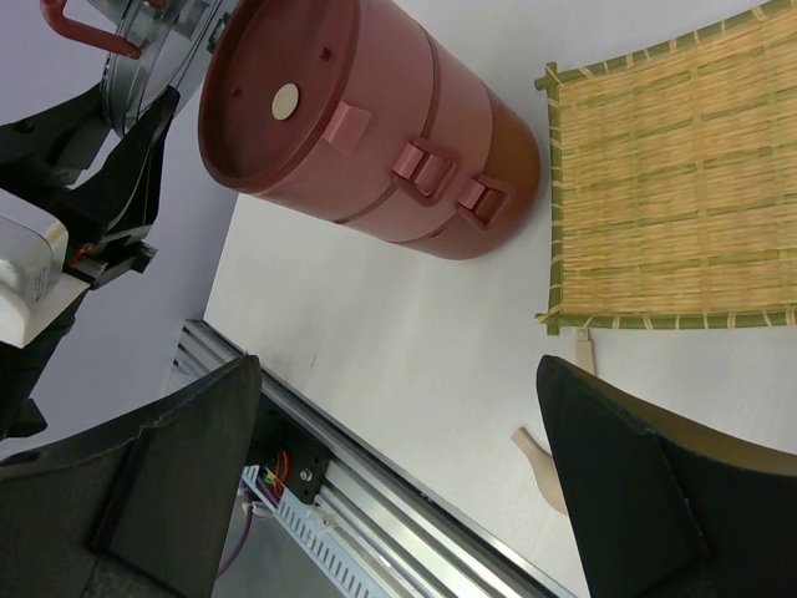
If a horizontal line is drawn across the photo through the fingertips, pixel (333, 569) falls below it.
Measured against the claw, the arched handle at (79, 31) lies left.
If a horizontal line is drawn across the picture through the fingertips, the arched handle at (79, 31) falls above it.
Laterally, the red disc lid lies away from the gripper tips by 6.9 centimeters to the left.
